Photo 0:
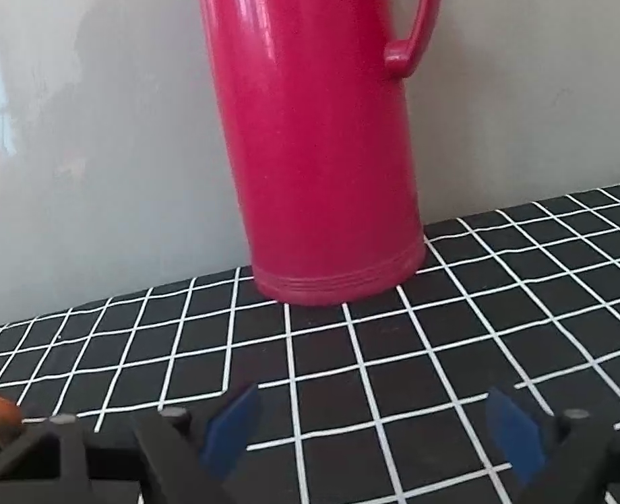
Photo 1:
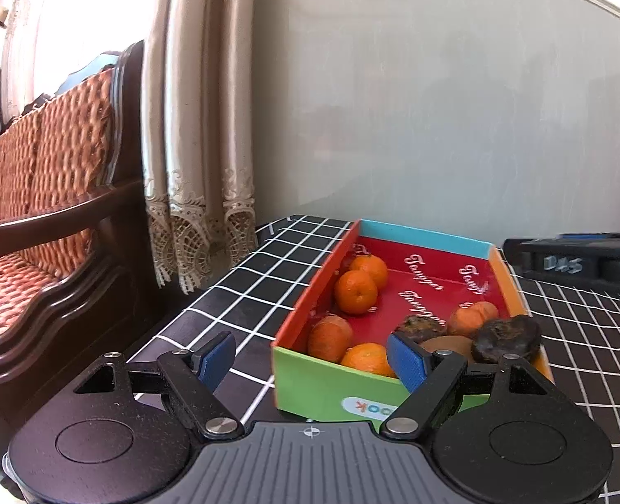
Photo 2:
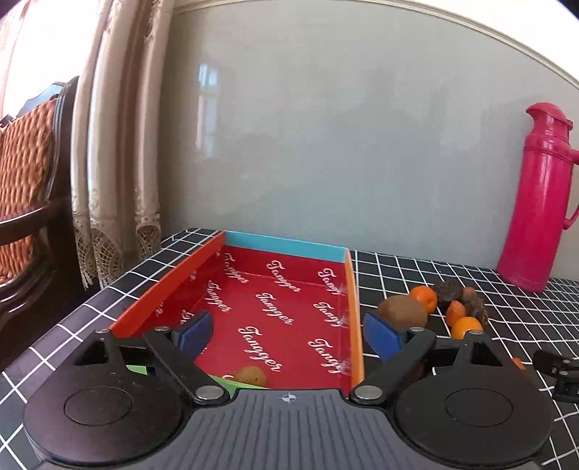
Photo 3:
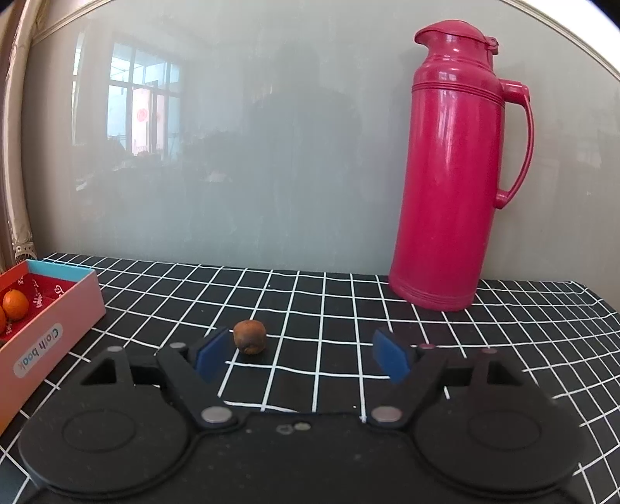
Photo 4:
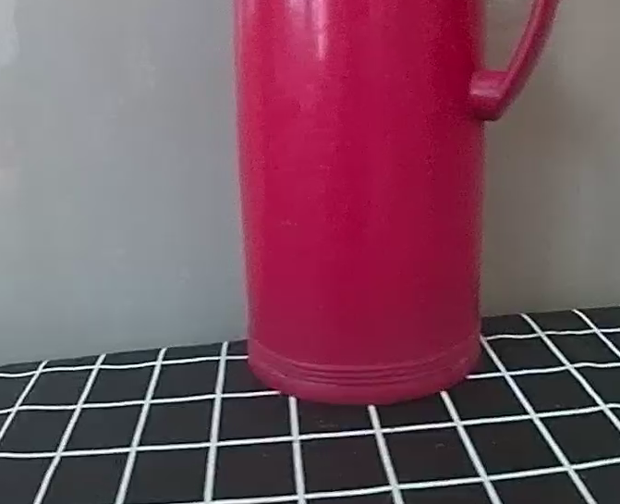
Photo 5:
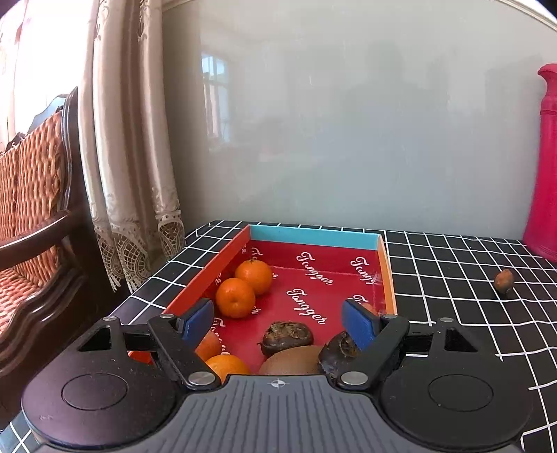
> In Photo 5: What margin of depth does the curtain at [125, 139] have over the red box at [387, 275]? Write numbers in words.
twenty centimetres
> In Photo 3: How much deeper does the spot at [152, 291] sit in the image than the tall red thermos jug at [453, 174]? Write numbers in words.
six centimetres
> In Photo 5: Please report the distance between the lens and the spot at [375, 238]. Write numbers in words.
twenty-nine centimetres
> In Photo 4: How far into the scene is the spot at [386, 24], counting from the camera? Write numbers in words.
thirty centimetres
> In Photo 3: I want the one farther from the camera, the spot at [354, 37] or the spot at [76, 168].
the spot at [76, 168]
